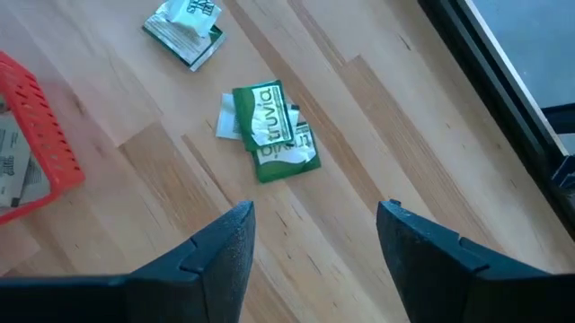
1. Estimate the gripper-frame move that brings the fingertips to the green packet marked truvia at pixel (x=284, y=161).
1.6 cm left, 2.6 cm down and 12.6 cm forward
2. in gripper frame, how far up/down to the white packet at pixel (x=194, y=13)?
8.5 cm up
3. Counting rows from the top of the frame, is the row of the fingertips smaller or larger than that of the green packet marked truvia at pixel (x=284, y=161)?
larger
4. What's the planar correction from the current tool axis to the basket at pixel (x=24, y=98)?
17.9 cm left and 3.0 cm up
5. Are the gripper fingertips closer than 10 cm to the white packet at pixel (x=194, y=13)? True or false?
false
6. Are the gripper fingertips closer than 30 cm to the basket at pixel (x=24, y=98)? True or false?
true
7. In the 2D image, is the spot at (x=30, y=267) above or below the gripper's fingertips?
below
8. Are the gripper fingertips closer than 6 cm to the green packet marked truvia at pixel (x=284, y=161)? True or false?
false
